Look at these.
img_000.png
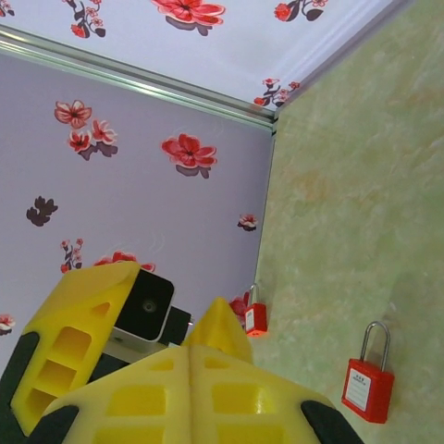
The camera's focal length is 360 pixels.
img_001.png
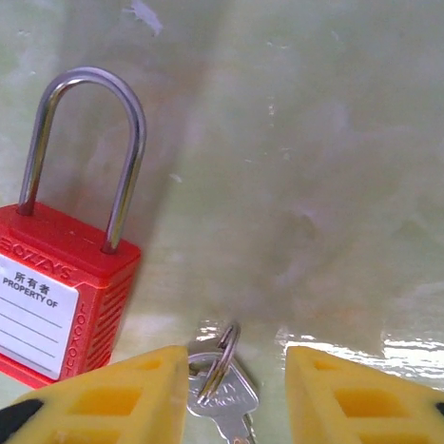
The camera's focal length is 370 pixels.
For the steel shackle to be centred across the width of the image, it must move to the right.
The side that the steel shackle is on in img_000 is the right.
